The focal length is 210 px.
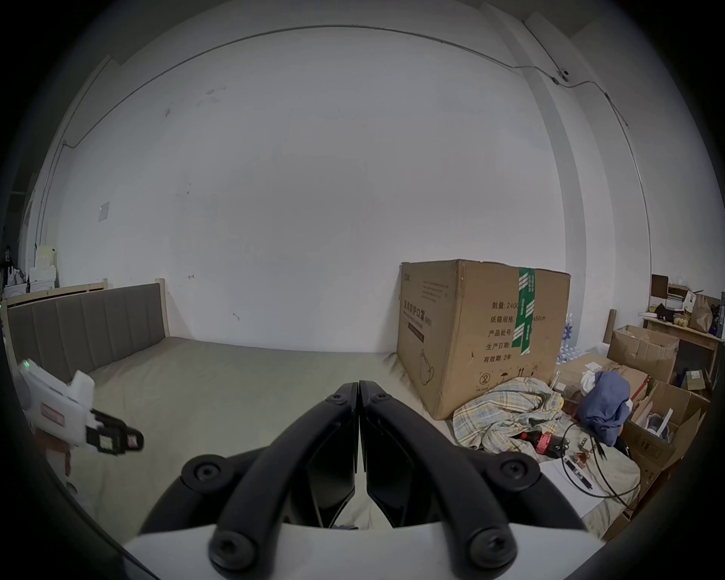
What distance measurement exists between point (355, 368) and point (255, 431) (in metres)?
0.550

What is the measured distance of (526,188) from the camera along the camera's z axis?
1.118 metres

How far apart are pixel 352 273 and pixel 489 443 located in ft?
3.113

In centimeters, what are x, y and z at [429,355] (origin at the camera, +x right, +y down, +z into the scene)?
(22.7, 21.8, 68.3)

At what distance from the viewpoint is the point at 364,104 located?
39.51 inches

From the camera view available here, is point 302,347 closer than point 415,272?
No

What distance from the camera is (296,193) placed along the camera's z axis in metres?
1.049

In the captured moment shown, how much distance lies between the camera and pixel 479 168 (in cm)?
108.8

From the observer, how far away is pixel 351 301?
1.135 metres

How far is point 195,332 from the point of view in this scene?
1.076 meters

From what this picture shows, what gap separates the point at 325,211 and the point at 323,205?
0.110 ft

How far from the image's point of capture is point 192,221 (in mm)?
1005

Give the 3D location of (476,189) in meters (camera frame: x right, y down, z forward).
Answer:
(0.696, -0.621, 1.104)

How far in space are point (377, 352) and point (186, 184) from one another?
160.8 cm

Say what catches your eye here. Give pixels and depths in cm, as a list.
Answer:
- plaid cloth (507,411): 47.1 cm

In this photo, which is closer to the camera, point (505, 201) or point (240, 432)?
point (240, 432)

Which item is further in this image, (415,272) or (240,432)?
(415,272)

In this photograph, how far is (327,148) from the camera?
3.379 feet
